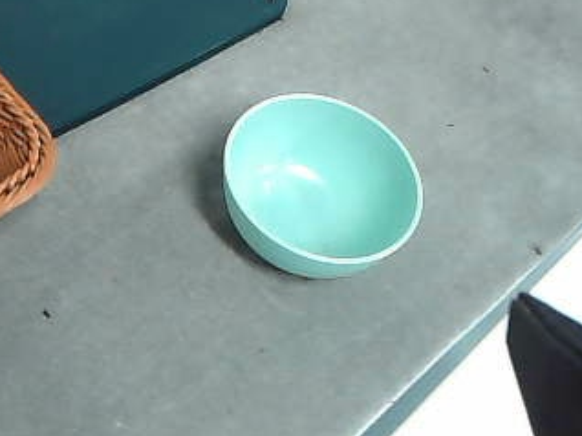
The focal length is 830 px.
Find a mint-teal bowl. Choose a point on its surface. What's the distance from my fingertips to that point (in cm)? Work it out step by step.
Where the fingertips would meet: pixel (210, 321), depth ≈ 12.3 cm
Mint-teal bowl: pixel (323, 185), depth ≈ 52.8 cm
Ahead = object depth - fingertip depth = 52.8 - 12.3 = 40.5 cm
Right of the fingertips ≈ 7.5 cm
Down from the fingertips ≈ 1.1 cm
Distance = sqrt(ahead^2 + right^2 + down^2) = sqrt(40.5^2 + 7.5^2 + 1.1^2) = 41.2 cm
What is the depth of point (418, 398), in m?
0.472
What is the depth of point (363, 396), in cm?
46.3
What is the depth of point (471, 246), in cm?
54.3
